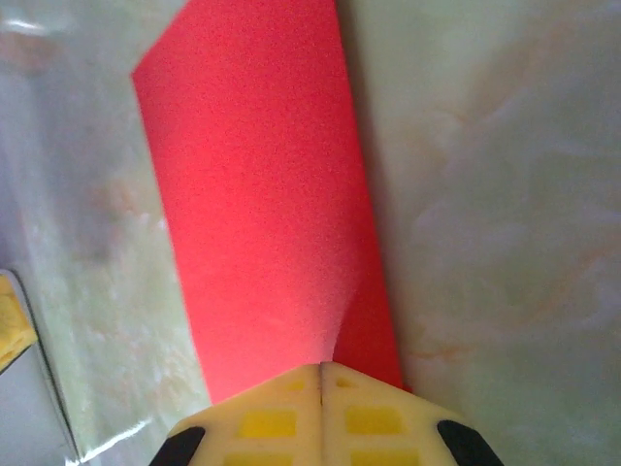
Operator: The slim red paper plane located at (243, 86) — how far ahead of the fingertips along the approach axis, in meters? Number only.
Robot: 0.04
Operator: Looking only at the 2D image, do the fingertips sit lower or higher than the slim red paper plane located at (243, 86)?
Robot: Lower
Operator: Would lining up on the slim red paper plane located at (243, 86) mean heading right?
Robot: No
